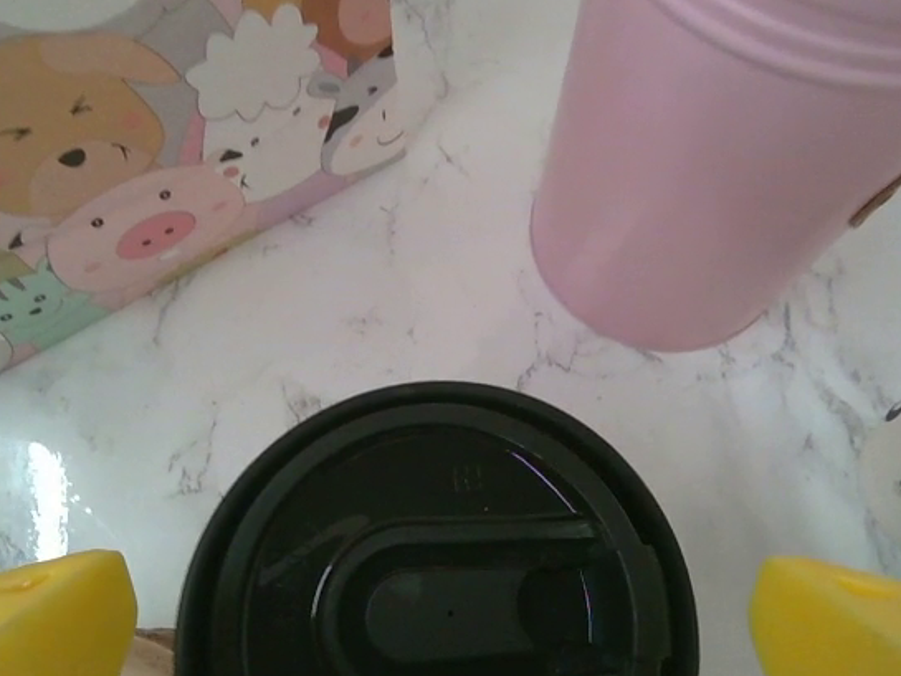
How far to the side of the end effector does the coffee lie? Use centimeters. Answer in JSON. Positive means right.
Answer: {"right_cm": -0.1}
Nearest to the fingers out of the pink cup and the printed paper bag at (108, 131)? Answer in JSON.
Answer: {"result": "pink cup"}
What is the depth gap between the gripper fingertips and the coffee, along the approach direction only? Use centimeters. Answer in JSON.
Answer: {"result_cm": 1.0}
